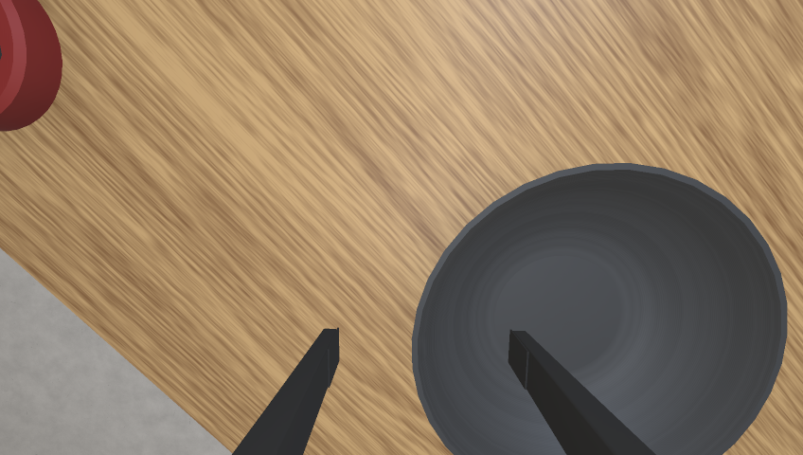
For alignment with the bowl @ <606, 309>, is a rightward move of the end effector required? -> yes
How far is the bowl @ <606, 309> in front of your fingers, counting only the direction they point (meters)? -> 0.064 m
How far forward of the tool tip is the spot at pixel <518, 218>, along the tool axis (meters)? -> 0.047 m
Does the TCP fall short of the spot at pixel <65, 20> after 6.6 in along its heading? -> no
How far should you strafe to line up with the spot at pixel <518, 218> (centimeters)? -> right 5.5 cm
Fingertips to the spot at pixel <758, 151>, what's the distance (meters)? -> 0.228 m
